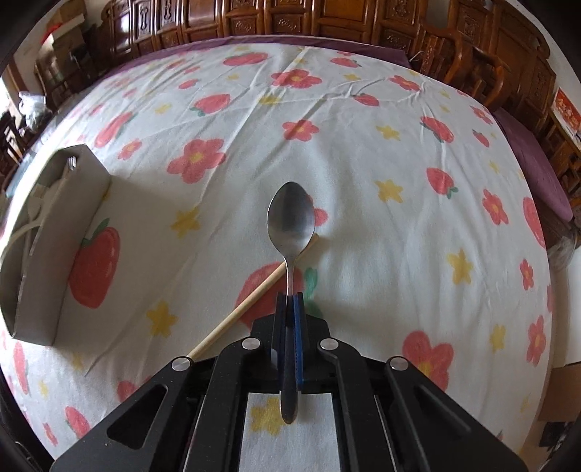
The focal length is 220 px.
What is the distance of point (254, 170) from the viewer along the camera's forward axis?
17.1cm

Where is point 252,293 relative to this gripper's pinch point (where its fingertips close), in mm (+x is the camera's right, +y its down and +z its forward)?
(-23, -7, 1)

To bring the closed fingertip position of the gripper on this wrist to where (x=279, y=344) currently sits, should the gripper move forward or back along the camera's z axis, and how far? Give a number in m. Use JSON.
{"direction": "back", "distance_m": 0.048}

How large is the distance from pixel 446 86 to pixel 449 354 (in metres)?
0.461

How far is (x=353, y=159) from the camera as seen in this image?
0.175 metres

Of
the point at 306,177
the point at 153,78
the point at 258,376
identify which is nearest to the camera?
the point at 258,376

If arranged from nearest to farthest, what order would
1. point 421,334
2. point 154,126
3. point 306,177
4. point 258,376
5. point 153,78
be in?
point 258,376 < point 421,334 < point 306,177 < point 154,126 < point 153,78

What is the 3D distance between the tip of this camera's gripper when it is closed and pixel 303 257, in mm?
32

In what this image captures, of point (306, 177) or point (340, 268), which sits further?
point (306, 177)

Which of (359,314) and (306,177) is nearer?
(359,314)

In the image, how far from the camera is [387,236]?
0.147m

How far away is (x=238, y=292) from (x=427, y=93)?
0.389 metres

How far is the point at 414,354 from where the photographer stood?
0.114m

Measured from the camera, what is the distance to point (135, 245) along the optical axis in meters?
0.147

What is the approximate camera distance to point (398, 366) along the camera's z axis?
6.3cm

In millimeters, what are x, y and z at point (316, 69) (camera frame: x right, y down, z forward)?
(40, -258, 254)

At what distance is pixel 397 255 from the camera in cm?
14.1

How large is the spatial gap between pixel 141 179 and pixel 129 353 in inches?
6.09

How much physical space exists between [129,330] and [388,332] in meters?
0.175

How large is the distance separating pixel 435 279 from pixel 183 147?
24.7cm

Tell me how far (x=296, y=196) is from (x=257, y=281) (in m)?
0.058

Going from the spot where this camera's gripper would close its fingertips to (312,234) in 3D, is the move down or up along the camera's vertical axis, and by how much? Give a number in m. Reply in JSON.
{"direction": "up", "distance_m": 0.043}

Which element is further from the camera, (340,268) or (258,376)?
(340,268)

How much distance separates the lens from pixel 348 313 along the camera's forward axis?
0.127 m

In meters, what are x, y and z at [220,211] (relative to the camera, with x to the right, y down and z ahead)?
(-0.050, -0.024, 0.156)

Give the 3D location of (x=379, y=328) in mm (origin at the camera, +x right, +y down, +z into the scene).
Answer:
(55, 51, 123)

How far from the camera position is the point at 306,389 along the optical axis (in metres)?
0.066
